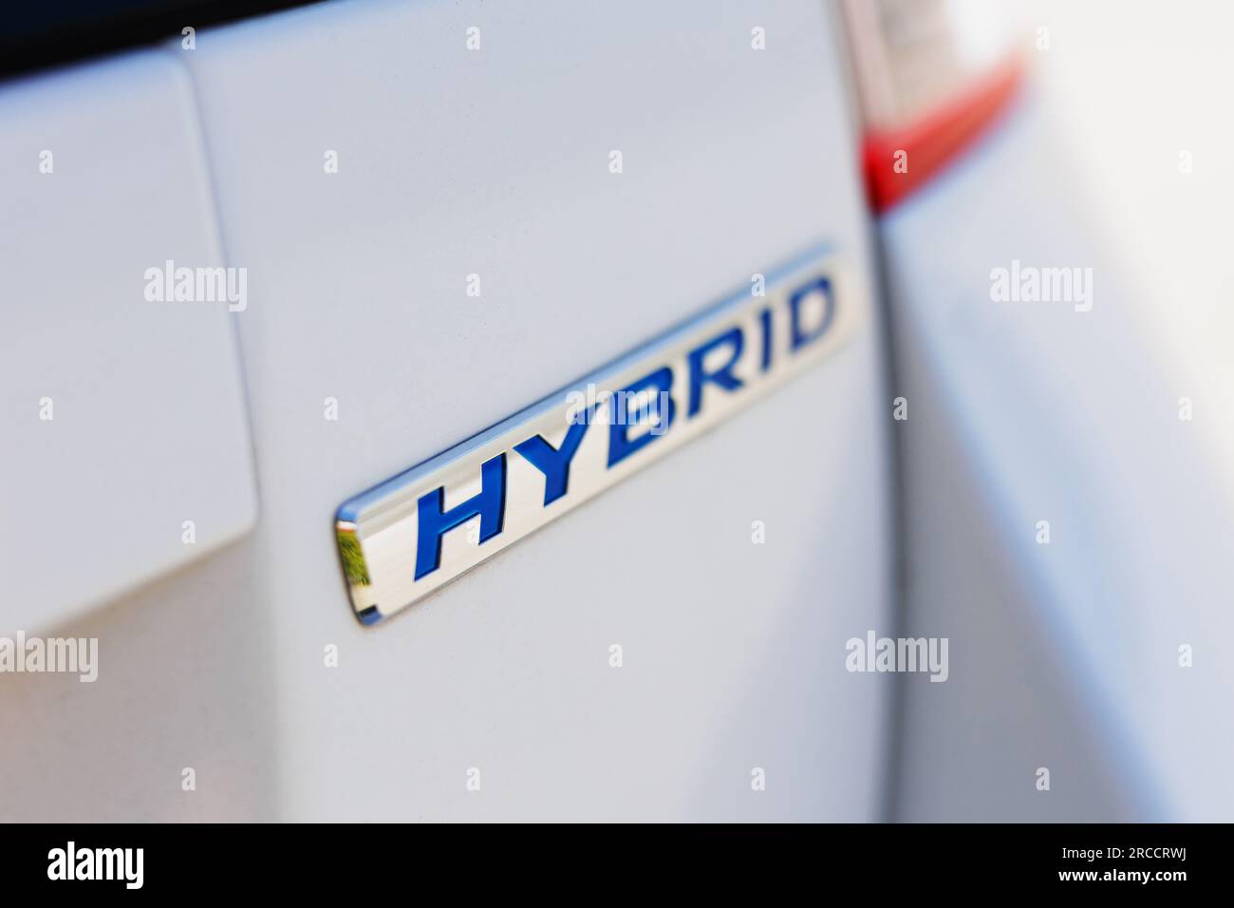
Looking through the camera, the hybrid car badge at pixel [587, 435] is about 15.3 in away.
